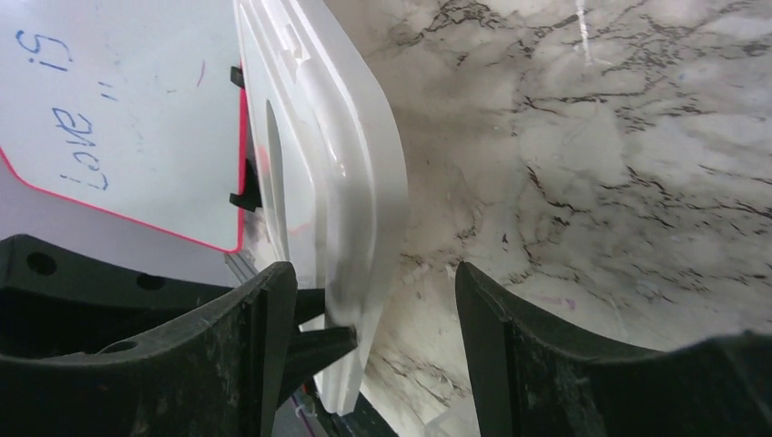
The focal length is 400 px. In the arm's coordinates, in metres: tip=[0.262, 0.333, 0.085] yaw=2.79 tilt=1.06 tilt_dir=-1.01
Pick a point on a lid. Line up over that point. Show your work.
Lid: pixel (328, 146)
Going straight down, the gripper lands at: (497, 234)
Error right in the image: about 0.007 m (measured in the arm's xy plane; from this camera angle, the point appears left of the landing spot)
Error up in the image: about 0.048 m
Image right, in the arm's axes = (cos(yaw), sin(yaw)) = (cos(2.79), sin(2.79)) = (-0.939, 0.344)
Image up, in the arm's axes = (-sin(yaw), cos(yaw)) = (-0.344, -0.939)
Move = error right * image right + error up * image up = 0.007 * (-0.939, 0.344) + 0.048 * (-0.344, -0.939) = (-0.023, -0.043) m
New position = tip + move = (0.262, 0.333) + (-0.023, -0.043) = (0.239, 0.290) m
Length of the move = sqrt((-0.023)^2 + (-0.043)^2) = 0.049 m
Lined up before the move (within 0.02 m)? 0.049 >= 0.02, so no
